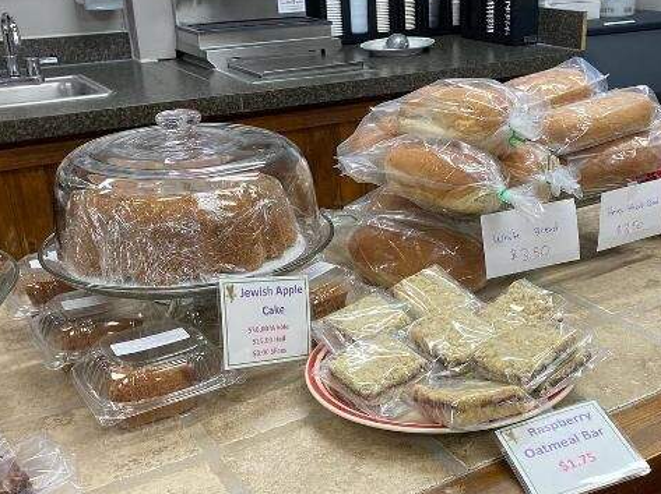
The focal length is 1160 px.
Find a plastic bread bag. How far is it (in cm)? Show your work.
Location: (440, 176)
Endpoints: (340, 158), (540, 200)
Size in the image = sqrt((540 - 340)^2 + (200 - 158)^2) = 204 px
Actual size: about 24.5 cm
Distance from the camera = focal length * actual size / size in the image = 1160 * 24.5 / 204 = 139.3 cm
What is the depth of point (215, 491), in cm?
108.6
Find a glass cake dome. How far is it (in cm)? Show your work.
Location: (185, 204)
Endpoints: (56, 215), (313, 196)
Size in the image = sqrt((313 - 56)^2 + (215 - 196)^2) = 258 px
Actual size: about 28.5 cm
Distance from the camera = focal length * actual size / size in the image = 1160 * 28.5 / 258 = 128.1 cm
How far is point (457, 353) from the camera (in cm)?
118.1
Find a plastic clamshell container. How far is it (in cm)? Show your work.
Location: (150, 374)
Endpoints: (76, 388), (221, 360)
Size in the image = sqrt((221 - 76)^2 + (388 - 360)^2) = 148 px
Actual size: about 15.3 cm
Distance from the camera = focal length * actual size / size in the image = 1160 * 15.3 / 148 = 119.9 cm
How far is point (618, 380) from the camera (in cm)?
125.0
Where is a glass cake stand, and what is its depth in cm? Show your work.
Location: (194, 288)
Endpoints: (41, 265), (331, 240)
Size in the image = sqrt((331 - 41)^2 + (265 - 240)^2) = 291 px
Actual size: about 33.0 cm
Distance from the camera = focal length * actual size / size in the image = 1160 * 33.0 / 291 = 131.5 cm
